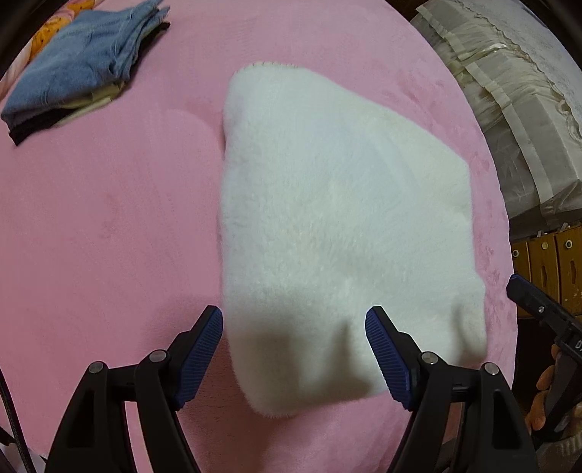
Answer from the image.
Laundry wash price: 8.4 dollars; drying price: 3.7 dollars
Camera-wise, pixel (294, 56) or pixel (267, 262), which is closer?
Pretty sure it's pixel (267, 262).
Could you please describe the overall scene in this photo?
A pale, whitish piece of fabric lies spread out on a pink surface, with folded dark blue and other cloth items in the top left corner. Grey quilted fabric and some brown and metallic items are along the right side. Black gripper fingers reach in from the bottom of the view.
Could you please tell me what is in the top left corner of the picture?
It is a small stack of folded cloth items with a blue one on top.
I need to know: is the white fluffy garment at (331, 227) nearer the camera than pixel (454, 82) is? Return a boolean.
true
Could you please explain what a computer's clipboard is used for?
A clipboard temporarily stores copied or cut content so that it can be pasted elsewhere.
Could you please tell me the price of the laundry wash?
The laundry wash costs 8.4 dollars.
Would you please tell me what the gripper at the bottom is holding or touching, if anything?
The gripper doesn't appear to be holding anything; its fingers are open over the pale fabric and the pink surface.
